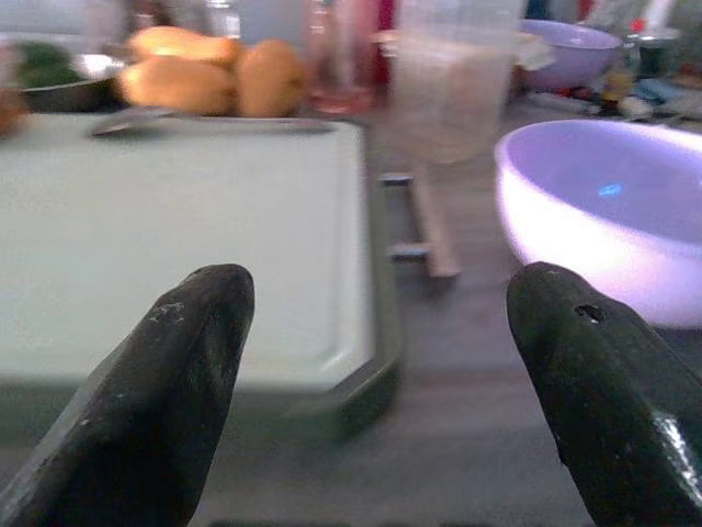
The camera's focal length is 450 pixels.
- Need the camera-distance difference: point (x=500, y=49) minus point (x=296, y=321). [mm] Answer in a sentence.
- The depth offset of point (x=500, y=49) relative to point (x=296, y=321) is 153 millimetres.
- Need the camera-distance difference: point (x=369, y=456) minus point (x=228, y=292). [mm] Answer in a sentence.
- The depth offset of point (x=369, y=456) relative to point (x=228, y=292) is 59 millimetres.
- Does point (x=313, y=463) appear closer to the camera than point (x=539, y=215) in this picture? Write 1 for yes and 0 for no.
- 1
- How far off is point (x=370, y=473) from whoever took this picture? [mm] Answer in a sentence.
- The camera is separated from point (x=370, y=473) by 138 millimetres.
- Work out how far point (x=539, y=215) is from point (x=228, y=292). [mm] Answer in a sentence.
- The real-world distance between point (x=539, y=215) and point (x=228, y=292) is approximately 138 millimetres.
